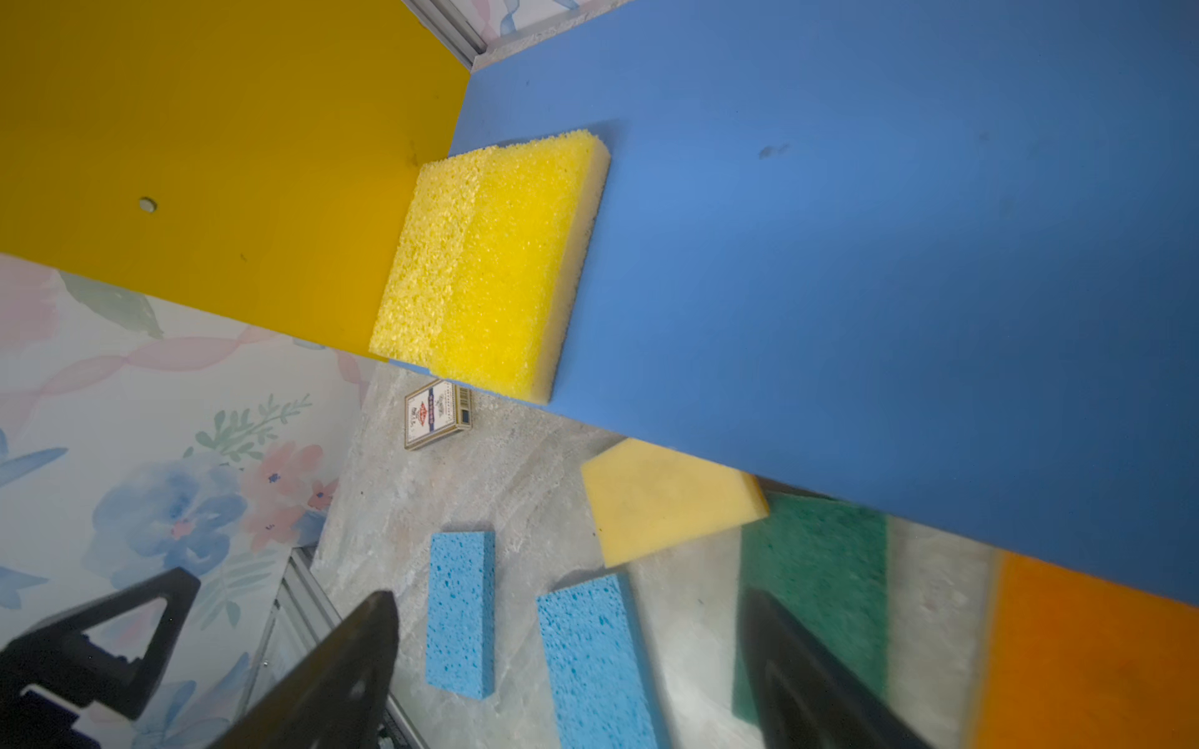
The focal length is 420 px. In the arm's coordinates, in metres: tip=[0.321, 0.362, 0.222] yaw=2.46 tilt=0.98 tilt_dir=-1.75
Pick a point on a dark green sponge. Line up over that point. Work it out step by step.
Dark green sponge: pixel (814, 552)
Going straight down, the gripper lands at: (757, 564)
Error right in the image ≈ 0.030 m
Error up in the image ≈ 0.006 m
Image right, in the arm's axes = (cos(yaw), sin(yaw)) = (cos(2.46), sin(2.46)) = (-0.777, 0.630)
Image up, in the arm's axes = (-sin(yaw), cos(yaw)) = (-0.630, -0.777)
Move = error right × image right + error up × image up = 0.030 × (-0.777, 0.630) + 0.006 × (-0.630, -0.777) = (-0.027, 0.014) m
Target = tip + move = (0.321, 0.362) + (-0.027, 0.014) = (0.294, 0.376) m
Length of the move = √((-0.027)² + 0.014²) = 0.030 m
Already lined up (within 0.02 m)? 0.030 ≥ 0.02, so no
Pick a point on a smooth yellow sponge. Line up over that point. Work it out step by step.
Smooth yellow sponge: pixel (501, 214)
Going straight down, the gripper lands at: (757, 564)
Error right in the image ≈ -0.063 m
Error up in the image ≈ 0.157 m
Image right, in the arm's axes = (cos(yaw), sin(yaw)) = (cos(2.46), sin(2.46)) = (-0.777, 0.630)
Image up, in the arm's axes = (-sin(yaw), cos(yaw)) = (-0.630, -0.777)
Move = error right × image right + error up × image up = -0.063 × (-0.777, 0.630) + 0.157 × (-0.630, -0.777) = (-0.050, -0.162) m
Target = tip + move = (0.321, 0.362) + (-0.050, -0.162) = (0.271, 0.200) m
Length of the move = √((-0.050)² + (-0.162)²) = 0.170 m
Already lined up (within 0.02 m)? 0.170 ≥ 0.02, so no
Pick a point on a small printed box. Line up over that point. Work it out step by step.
Small printed box: pixel (439, 404)
Going straight down, the gripper lands at: (757, 564)
Error right in the image ≈ -0.293 m
Error up in the image ≈ 0.140 m
Image right, in the arm's axes = (cos(yaw), sin(yaw)) = (cos(2.46), sin(2.46)) = (-0.777, 0.630)
Image up, in the arm's axes = (-sin(yaw), cos(yaw)) = (-0.630, -0.777)
Move = error right × image right + error up × image up = -0.293 × (-0.777, 0.630) + 0.140 × (-0.630, -0.777) = (0.139, -0.293) m
Target = tip + move = (0.321, 0.362) + (0.139, -0.293) = (0.460, 0.069) m
Length of the move = √(0.139² + (-0.293)²) = 0.324 m
Already lined up (within 0.02 m)? 0.324 ≥ 0.02, so no
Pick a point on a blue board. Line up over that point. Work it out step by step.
Blue board: pixel (888, 303)
Going straight down, the gripper lands at: (757, 564)
Error right in the image ≈ 0.077 m
Error up in the image ≈ 0.074 m
Image right, in the arm's axes = (cos(yaw), sin(yaw)) = (cos(2.46), sin(2.46)) = (-0.777, 0.630)
Image up, in the arm's axes = (-sin(yaw), cos(yaw)) = (-0.630, -0.777)
Move = error right × image right + error up × image up = 0.077 × (-0.777, 0.630) + 0.074 × (-0.630, -0.777) = (-0.106, -0.009) m
Target = tip + move = (0.321, 0.362) + (-0.106, -0.009) = (0.215, 0.353) m
Length of the move = √((-0.106)² + (-0.009)²) = 0.106 m
Already lined up (within 0.02 m)? 0.106 ≥ 0.02, so no
